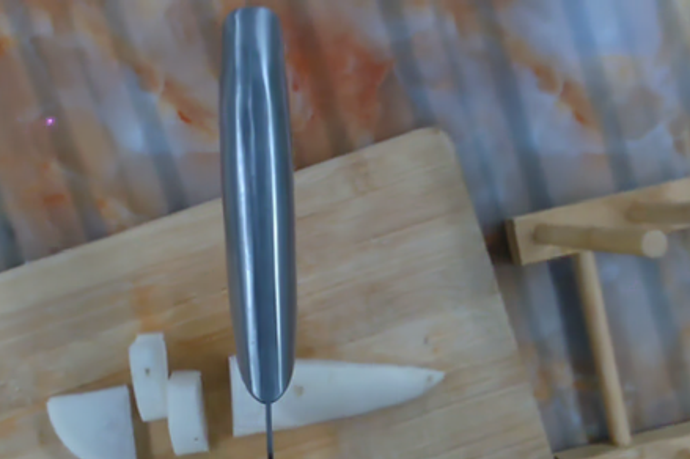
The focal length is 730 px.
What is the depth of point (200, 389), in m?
0.31
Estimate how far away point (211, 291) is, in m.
0.32
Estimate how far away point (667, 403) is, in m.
0.34
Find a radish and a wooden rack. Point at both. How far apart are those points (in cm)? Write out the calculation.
Radish: pixel (88, 415), depth ~ 31.2 cm
Wooden rack: pixel (546, 242), depth ~ 31.5 cm
Gap in the image plane ~ 21.0 cm
Depth gap = 31.5 - 31.2 = 0.3 cm
Straight-line distance = sqrt(gap in the image plane**2 + depth gap**2) = sqrt(21.0**2 + 0.3**2) = 21.0 cm
